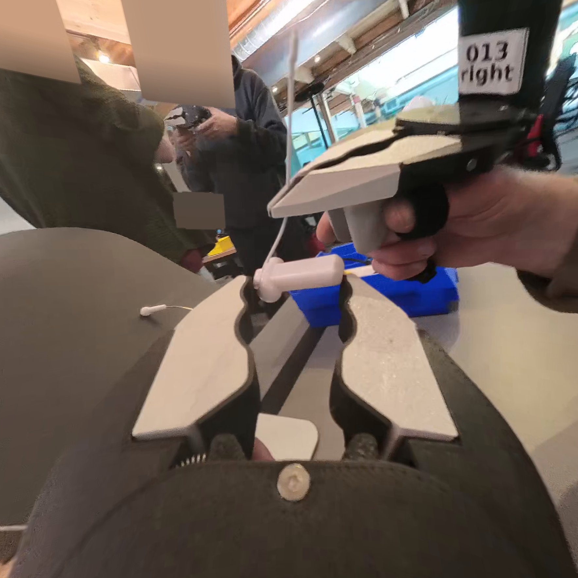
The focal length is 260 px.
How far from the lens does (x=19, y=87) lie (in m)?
0.646

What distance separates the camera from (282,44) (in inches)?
144.41

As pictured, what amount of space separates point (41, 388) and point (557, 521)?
287 mm

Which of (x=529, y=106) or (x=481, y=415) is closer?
(x=481, y=415)

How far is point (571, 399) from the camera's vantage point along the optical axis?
243mm

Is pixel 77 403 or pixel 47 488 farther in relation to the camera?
pixel 77 403

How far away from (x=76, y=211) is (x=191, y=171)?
1.796ft

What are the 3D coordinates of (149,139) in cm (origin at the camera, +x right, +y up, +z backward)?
(-41.4, 44.1, -81.7)

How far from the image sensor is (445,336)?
1.265ft

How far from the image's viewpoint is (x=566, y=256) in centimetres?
18.6

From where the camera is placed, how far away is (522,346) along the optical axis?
0.316 m

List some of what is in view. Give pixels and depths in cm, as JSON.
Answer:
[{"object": "white label", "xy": [490, 62], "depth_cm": 15.7}]

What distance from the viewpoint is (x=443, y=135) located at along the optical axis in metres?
0.153

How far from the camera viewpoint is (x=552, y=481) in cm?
19.8

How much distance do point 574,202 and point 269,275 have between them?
0.211 metres

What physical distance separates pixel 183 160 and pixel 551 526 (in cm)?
133.5

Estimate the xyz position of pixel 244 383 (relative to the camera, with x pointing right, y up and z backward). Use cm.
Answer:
(-1.2, -2.6, -7.1)

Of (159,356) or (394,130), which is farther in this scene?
(394,130)
